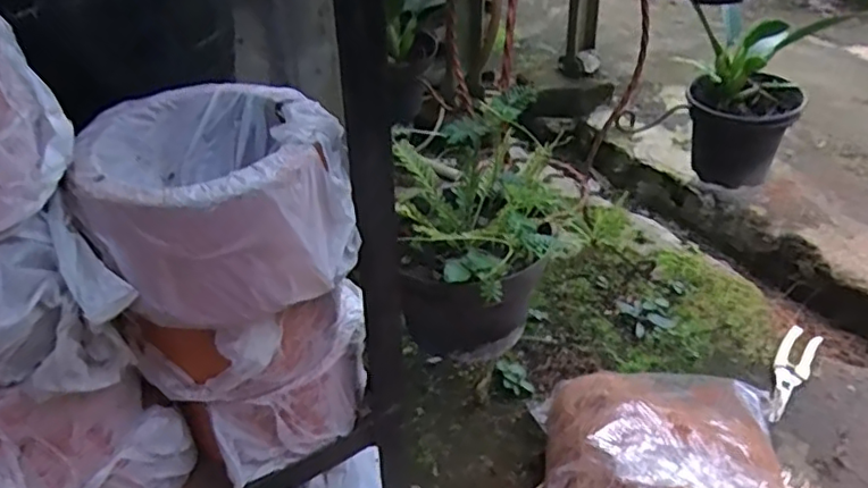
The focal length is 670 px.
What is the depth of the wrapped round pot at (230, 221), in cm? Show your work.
Edge pixels: (68, 205), (354, 207)
Actual size parallel to the image plane ≈ 17.1 cm
Apparent size = √((354 - 68)² + (207 - 205)²) = 286 px
Depth = focal length × actual size / apparent size = 670 × 17.1 / 286 = 40.1 cm
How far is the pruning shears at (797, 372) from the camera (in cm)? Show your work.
Edge pixels: (803, 329), (770, 423)
Actual size parallel to the image plane ≈ 14.4 cm
Apparent size = √((803 - 770)² + (423 - 329)²) = 100 px
Depth = focal length × actual size / apparent size = 670 × 14.4 / 100 = 96.5 cm
